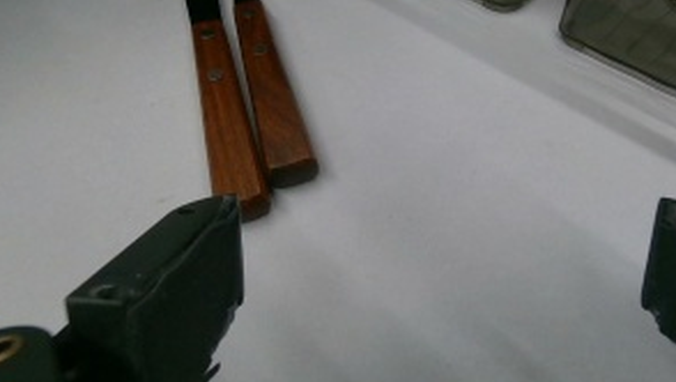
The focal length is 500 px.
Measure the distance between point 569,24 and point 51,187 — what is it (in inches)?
7.66

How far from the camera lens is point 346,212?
15.4cm

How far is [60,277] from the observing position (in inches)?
6.01

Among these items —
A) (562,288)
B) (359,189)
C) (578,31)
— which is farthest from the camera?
(578,31)

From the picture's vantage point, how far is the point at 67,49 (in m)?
0.223

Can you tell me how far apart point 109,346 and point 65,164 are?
0.137 metres

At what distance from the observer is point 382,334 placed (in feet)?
0.424

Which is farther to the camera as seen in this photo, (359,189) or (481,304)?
(359,189)

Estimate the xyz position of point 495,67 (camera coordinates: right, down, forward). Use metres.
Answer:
(0.061, -0.048, 0.187)

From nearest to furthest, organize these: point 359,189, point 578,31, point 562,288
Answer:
point 562,288
point 359,189
point 578,31

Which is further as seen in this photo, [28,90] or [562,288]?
[28,90]

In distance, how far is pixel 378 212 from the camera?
0.501 feet

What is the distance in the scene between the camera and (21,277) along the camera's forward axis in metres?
0.154

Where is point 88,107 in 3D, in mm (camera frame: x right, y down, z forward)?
(-93, -32, 198)

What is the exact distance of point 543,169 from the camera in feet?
0.509

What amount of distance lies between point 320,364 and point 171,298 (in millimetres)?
67

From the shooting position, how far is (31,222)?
0.166m

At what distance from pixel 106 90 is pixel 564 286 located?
0.587 ft

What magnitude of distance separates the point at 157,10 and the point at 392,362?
0.192 metres

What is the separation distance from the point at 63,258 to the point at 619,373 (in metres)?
0.156

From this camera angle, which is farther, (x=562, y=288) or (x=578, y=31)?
(x=578, y=31)

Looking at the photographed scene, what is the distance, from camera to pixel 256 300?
0.140m

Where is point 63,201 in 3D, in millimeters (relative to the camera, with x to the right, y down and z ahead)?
(-87, 3, 170)
